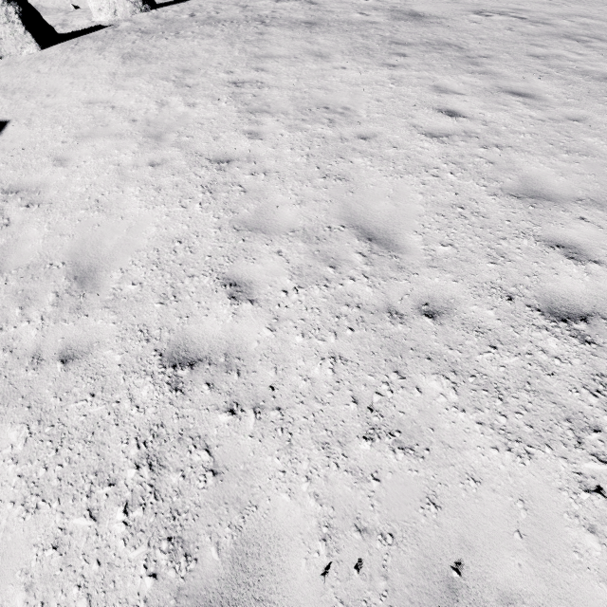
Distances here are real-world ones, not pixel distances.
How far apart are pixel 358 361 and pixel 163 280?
2.78m

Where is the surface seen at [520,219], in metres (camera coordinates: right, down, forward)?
(2.98, -1.15, 4.17)

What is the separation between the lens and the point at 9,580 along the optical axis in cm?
233

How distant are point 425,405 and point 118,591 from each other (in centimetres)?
280

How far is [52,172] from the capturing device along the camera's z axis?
20.5ft

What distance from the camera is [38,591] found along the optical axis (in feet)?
7.46

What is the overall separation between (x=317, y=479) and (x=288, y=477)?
239 millimetres

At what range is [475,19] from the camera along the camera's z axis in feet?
36.5

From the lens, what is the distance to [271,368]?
3.15m

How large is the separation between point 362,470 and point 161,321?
108 inches

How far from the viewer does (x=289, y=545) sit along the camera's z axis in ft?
7.48

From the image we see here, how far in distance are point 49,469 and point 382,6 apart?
752 inches

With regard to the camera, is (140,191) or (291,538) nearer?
(291,538)

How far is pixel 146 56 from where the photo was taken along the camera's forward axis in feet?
35.4

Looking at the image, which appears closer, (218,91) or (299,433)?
(299,433)

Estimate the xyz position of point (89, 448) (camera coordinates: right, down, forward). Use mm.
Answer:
(-2016, 1364, 2861)

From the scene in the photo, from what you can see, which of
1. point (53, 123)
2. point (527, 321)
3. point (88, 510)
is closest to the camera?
point (88, 510)

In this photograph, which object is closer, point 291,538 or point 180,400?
point 291,538

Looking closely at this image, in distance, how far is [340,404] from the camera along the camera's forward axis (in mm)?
2859

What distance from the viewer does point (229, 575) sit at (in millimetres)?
2213

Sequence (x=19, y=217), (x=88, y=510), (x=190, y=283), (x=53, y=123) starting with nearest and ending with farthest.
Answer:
(x=88, y=510) < (x=190, y=283) < (x=19, y=217) < (x=53, y=123)

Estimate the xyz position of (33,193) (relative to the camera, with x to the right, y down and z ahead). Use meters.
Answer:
(-5.15, -2.09, 5.80)

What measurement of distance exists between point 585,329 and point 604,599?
2.22m
